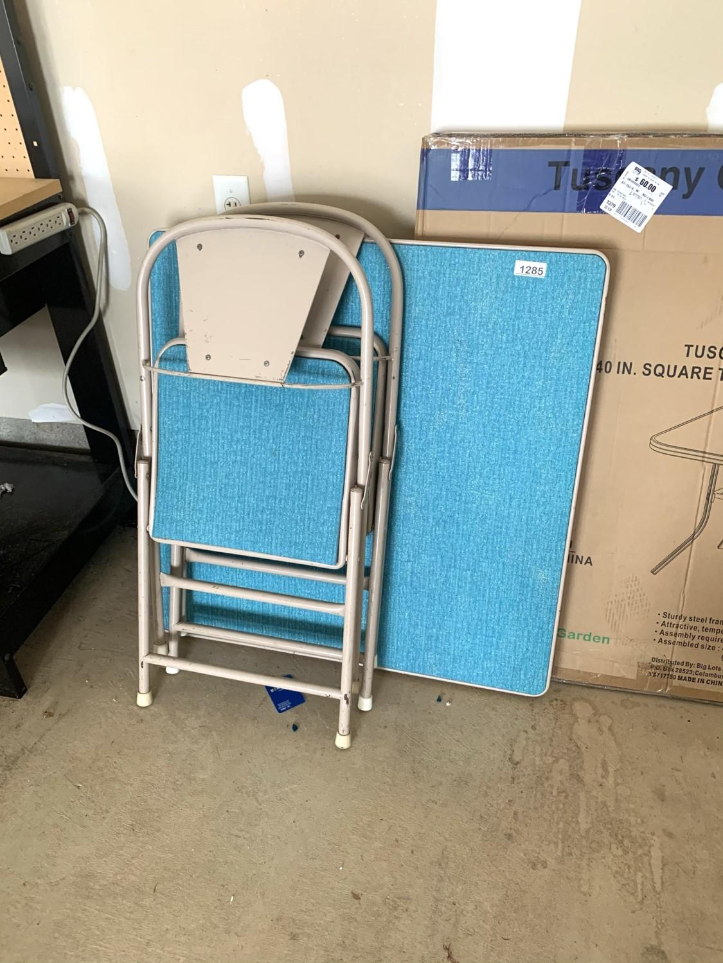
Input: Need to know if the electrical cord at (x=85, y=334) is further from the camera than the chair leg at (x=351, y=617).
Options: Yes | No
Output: Yes
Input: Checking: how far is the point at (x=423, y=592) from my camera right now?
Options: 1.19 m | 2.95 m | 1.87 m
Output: 1.87 m
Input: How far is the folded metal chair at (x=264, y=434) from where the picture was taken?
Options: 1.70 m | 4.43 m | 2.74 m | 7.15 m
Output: 1.70 m
